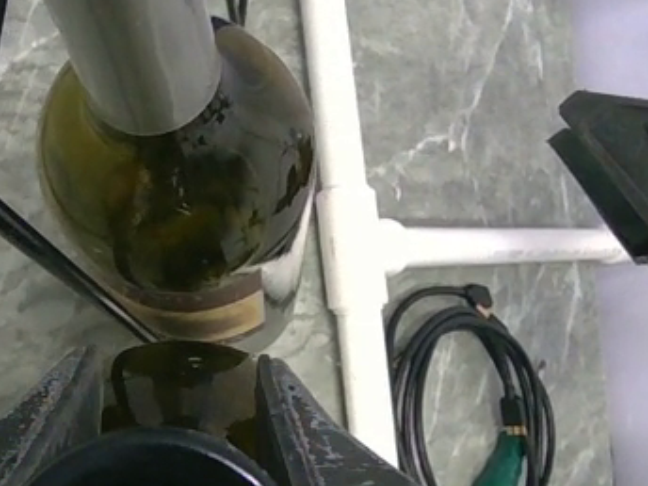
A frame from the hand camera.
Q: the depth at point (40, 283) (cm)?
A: 34.1cm
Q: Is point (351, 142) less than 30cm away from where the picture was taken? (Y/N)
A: N
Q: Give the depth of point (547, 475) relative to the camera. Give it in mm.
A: 563mm
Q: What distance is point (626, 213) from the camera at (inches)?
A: 15.4in
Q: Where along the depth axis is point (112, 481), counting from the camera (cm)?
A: 8.5cm
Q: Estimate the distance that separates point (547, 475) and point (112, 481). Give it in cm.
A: 52.4cm
